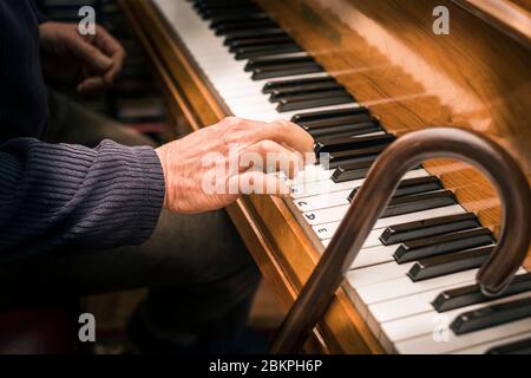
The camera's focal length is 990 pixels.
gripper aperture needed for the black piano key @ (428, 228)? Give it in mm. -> 13
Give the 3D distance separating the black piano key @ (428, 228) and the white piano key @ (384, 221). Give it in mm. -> 40
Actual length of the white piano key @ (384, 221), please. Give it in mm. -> 139
